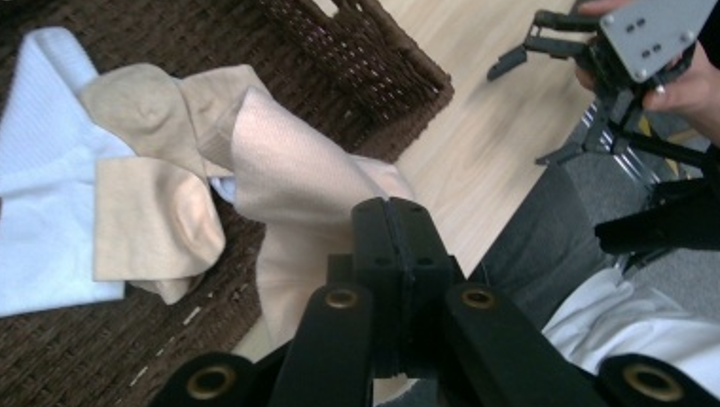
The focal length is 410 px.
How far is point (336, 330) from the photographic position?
0.211 feet

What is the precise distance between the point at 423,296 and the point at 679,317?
0.501 m

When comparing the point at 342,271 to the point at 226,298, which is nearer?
the point at 342,271

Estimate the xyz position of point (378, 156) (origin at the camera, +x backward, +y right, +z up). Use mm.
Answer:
(-268, 11, 31)

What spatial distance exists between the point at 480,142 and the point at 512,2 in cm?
16.7

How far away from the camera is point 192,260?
0.888 feet

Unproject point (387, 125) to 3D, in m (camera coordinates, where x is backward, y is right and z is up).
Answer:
(-0.325, 0.021, 0.061)

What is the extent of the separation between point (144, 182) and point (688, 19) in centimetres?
38.6

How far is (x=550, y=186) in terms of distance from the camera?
52.5 centimetres

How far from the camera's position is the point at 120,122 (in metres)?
0.272

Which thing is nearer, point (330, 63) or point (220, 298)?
point (220, 298)

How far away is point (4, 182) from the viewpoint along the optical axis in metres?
0.254

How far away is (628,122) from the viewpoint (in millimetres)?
348

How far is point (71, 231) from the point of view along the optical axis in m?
0.273

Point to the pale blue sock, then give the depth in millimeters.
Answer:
(27, 190), 263 millimeters

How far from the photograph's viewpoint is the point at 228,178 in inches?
12.30

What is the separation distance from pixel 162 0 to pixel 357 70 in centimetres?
16.2

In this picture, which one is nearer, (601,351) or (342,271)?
(342,271)
